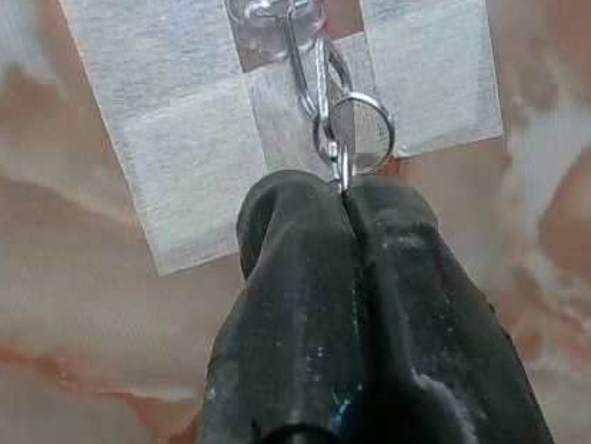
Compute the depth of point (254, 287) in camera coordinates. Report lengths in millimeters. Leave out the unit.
68

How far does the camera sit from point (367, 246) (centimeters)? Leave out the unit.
7.4

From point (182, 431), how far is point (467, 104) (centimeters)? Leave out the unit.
11.9

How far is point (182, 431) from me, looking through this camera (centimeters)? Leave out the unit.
16.5

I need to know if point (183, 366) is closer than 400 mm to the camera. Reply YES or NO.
YES

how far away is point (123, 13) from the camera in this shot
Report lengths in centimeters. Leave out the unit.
11.9

